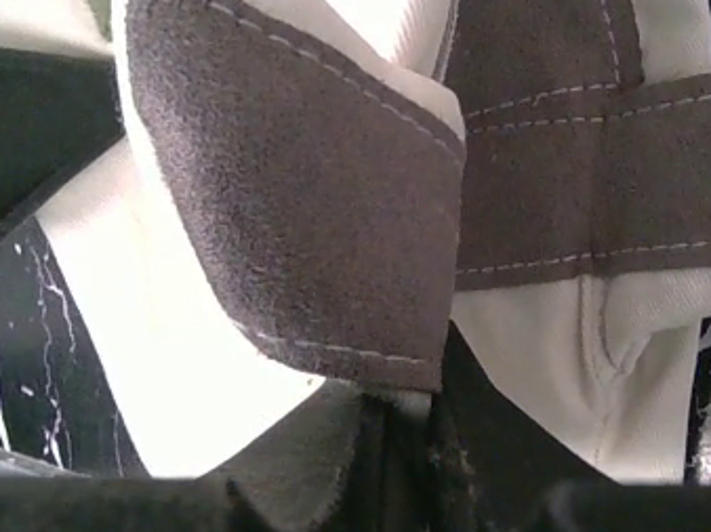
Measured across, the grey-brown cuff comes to 0.032 m.
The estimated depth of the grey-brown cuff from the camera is 0.090 m.
